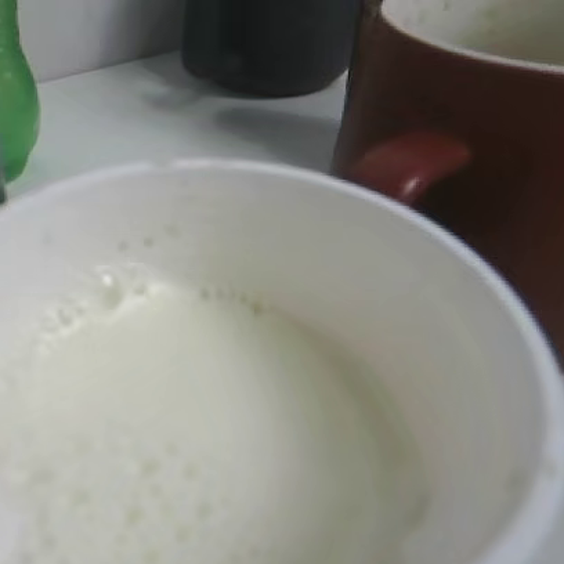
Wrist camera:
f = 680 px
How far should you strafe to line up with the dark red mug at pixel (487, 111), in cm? 5.9 right
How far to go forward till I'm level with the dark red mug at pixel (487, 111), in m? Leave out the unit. 0.048
